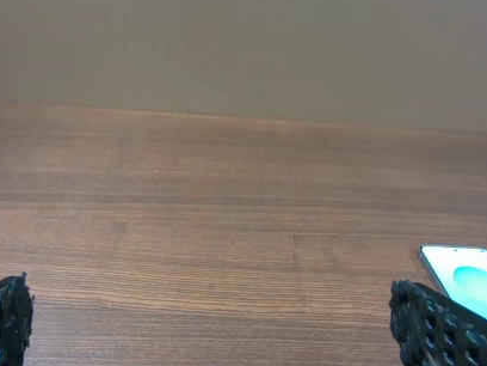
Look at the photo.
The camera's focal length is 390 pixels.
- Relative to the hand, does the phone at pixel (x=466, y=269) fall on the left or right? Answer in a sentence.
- With the gripper as reference, the phone at pixel (x=466, y=269) sits to the right.
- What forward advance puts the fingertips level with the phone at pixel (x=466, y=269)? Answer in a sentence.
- Along where the gripper points, the separation between its tips and the phone at pixel (x=466, y=269) is 0.20 m.
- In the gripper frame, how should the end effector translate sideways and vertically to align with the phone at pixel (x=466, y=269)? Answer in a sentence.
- In the end effector's frame, pointing the fingers straight at the phone at pixel (x=466, y=269) calls for a shift of 0.22 m right and 0.17 m down.
